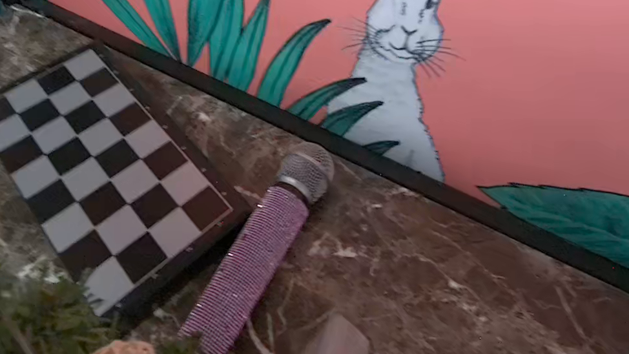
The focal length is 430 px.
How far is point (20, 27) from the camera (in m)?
0.547
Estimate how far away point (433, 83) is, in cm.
39.0
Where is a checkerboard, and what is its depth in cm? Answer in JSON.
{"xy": [132, 203], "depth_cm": 38.0}
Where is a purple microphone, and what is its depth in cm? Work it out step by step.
Location: (217, 318)
Edges: (237, 237), (279, 263)
Apparent size = √((279 − 237)² + (263 − 237)²) = 49 px
Physical size ≈ 3.9 cm
Depth = focal length × physical size ÷ apparent size = 430 × 3.9 ÷ 49 = 34.2 cm
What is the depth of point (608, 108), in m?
0.330
